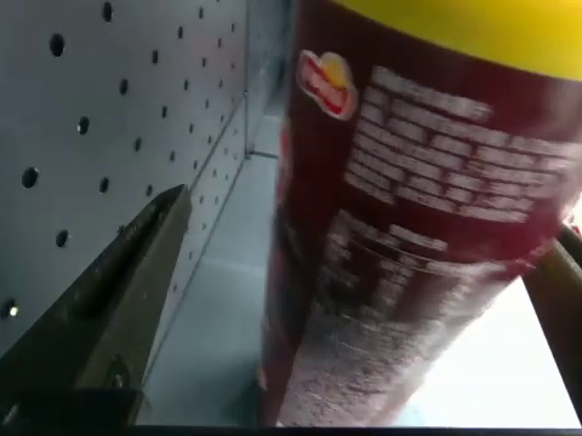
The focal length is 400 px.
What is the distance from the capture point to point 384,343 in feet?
0.275

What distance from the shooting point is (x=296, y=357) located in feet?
0.349

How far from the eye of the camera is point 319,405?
113 millimetres

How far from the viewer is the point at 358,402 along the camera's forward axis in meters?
0.105

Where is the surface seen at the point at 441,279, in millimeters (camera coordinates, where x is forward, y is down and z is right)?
(69, 11, 27)

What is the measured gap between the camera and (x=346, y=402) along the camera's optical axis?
0.106 meters

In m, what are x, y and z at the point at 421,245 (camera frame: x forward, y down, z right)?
(0.065, 0.005, 0.022)

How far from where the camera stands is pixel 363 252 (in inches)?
2.81

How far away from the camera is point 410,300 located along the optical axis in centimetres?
7.3

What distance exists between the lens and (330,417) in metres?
0.116

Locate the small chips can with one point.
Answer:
[410,218]
